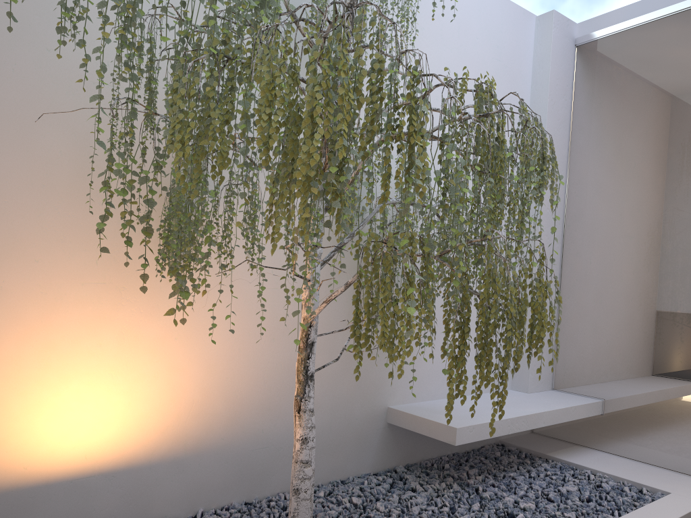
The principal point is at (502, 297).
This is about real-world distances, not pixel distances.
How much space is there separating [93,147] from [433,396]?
240cm

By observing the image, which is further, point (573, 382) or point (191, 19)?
point (573, 382)

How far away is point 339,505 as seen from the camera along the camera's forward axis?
123 inches

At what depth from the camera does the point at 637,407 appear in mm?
4056

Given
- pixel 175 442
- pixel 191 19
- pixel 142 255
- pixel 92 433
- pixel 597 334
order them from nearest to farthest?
pixel 191 19 → pixel 142 255 → pixel 92 433 → pixel 175 442 → pixel 597 334

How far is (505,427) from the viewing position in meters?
3.50

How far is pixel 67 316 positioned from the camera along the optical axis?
2464 mm

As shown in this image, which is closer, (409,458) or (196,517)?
(196,517)

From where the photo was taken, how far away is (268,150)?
1629 mm

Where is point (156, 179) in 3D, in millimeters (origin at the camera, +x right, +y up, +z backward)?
(-1486, 498, -2401)

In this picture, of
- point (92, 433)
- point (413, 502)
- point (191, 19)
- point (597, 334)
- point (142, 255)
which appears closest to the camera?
point (191, 19)

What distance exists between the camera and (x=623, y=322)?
4.16 meters

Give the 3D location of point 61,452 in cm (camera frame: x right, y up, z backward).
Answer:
(-192, -68, -248)

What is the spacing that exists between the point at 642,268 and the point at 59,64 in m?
3.42

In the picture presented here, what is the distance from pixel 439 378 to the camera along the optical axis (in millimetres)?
3989

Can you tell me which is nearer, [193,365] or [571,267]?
[193,365]

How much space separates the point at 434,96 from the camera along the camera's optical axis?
3.82 metres

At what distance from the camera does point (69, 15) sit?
180cm

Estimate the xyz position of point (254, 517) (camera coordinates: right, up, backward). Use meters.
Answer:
(-1.25, -1.11, -2.87)

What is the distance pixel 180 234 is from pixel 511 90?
2771mm

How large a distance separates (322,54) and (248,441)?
2227mm

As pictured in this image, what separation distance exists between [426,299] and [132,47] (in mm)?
1355

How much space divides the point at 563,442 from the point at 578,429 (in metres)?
0.17
